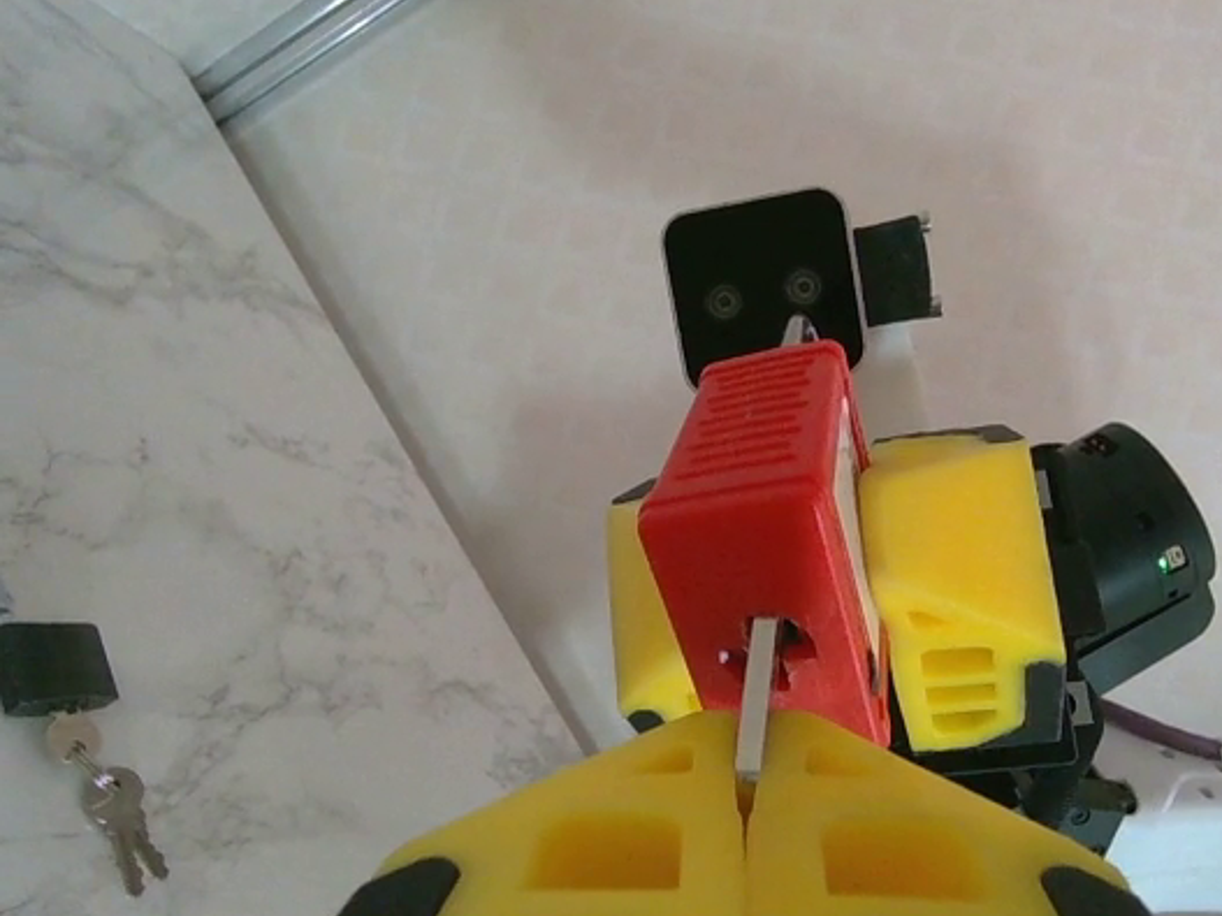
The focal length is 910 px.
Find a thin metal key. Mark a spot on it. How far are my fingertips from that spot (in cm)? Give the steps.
Where the fingertips would meet: pixel (748, 766), depth ≈ 9.5 cm
Thin metal key: pixel (110, 798), depth ≈ 28.7 cm
Forward = object depth − fingertip depth = 28.7 − 9.5 = 19.2 cm
Right of the fingertips ≈ -20.2 cm
Down from the fingertips ≈ 7.1 cm
Distance = √(forward² + right² + down²) = √(19.2² + (-20.2)² + 7.1²) = 28.8 cm
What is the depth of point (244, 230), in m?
0.620
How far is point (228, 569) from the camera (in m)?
0.408
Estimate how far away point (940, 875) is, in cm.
6.9
